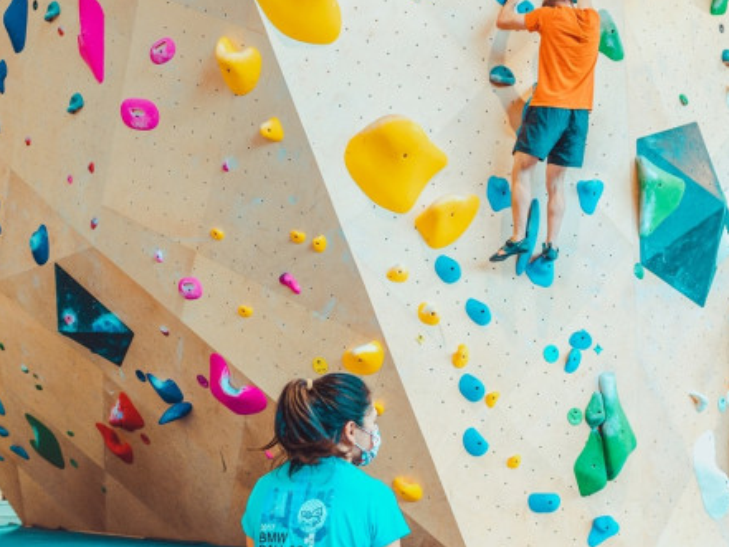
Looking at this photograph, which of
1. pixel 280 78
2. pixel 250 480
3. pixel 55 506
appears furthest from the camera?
pixel 55 506

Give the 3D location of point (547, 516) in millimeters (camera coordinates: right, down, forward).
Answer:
(938, 1257, 4327)

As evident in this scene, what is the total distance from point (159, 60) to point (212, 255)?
1.03 m

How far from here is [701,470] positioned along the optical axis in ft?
16.5

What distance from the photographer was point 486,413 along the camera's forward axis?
165 inches

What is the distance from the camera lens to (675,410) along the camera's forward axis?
490cm

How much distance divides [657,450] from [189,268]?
9.14ft

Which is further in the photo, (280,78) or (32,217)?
(32,217)

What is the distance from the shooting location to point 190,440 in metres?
4.95

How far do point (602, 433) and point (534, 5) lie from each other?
7.46ft

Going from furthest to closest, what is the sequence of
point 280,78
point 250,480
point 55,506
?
point 55,506 > point 250,480 > point 280,78

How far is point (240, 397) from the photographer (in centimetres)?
442

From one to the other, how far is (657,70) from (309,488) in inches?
160

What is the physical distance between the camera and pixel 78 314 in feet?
16.1

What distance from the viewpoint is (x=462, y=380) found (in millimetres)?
4124

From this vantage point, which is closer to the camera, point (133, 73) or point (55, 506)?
point (133, 73)

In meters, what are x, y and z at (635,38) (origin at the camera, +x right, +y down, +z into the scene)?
(1.50, -1.31, 4.81)

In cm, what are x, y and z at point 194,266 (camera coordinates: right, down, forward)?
(-90, -3, 429)

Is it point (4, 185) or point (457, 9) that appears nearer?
point (457, 9)

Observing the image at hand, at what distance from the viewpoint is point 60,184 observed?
186 inches

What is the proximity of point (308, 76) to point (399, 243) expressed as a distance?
90 centimetres

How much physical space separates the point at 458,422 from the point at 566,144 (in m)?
1.49

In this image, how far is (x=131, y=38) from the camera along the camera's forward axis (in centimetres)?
425
